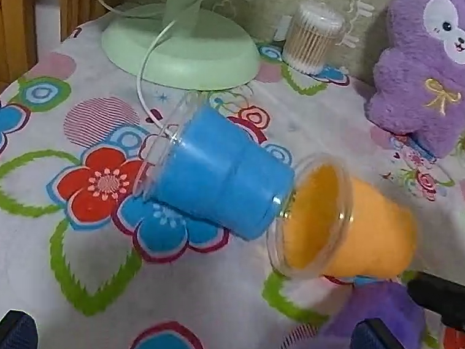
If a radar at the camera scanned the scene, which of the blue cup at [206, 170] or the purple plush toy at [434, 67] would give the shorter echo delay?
the blue cup
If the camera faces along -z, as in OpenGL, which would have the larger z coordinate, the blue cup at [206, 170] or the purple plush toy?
the blue cup
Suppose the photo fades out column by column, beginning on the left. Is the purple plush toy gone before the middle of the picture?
no
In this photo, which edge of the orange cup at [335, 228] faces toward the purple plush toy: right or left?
right
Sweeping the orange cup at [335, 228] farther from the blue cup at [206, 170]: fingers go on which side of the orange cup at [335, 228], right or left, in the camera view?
left
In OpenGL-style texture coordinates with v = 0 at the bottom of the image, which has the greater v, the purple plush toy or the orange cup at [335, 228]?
the purple plush toy
